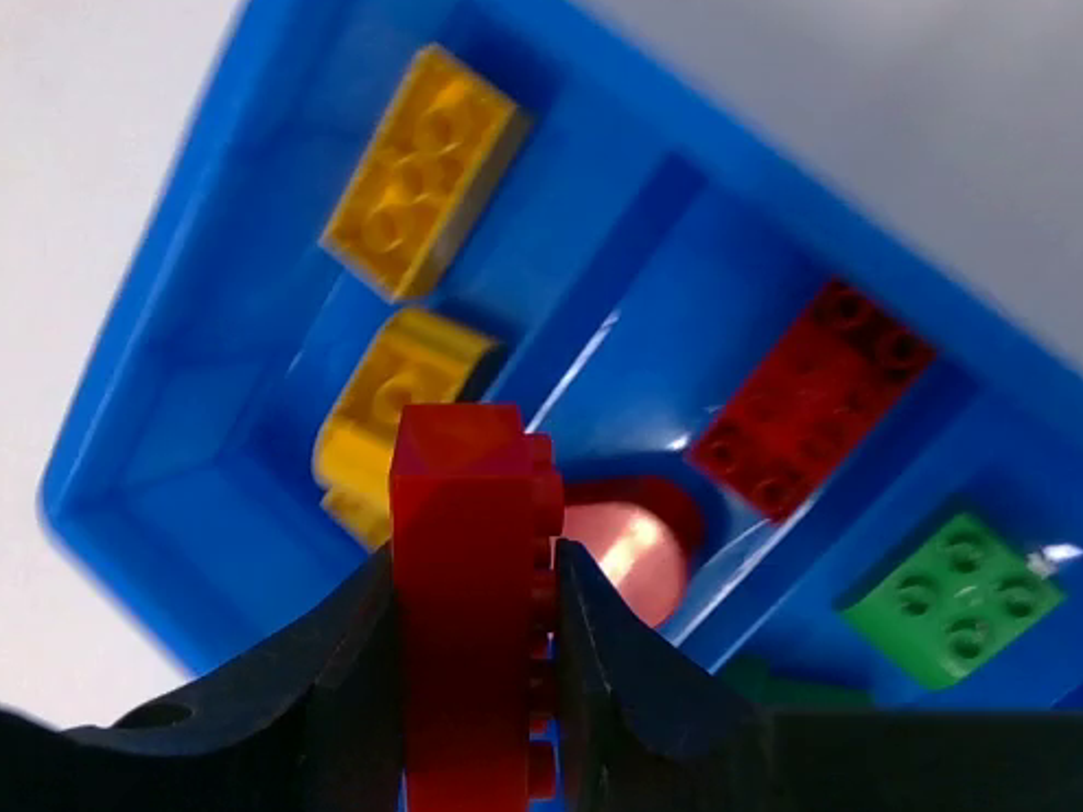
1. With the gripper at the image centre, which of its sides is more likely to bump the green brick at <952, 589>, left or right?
right
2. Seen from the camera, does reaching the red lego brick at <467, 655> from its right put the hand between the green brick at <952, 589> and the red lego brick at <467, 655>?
yes
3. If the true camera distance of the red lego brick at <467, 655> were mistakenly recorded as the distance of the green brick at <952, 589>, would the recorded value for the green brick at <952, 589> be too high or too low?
too low
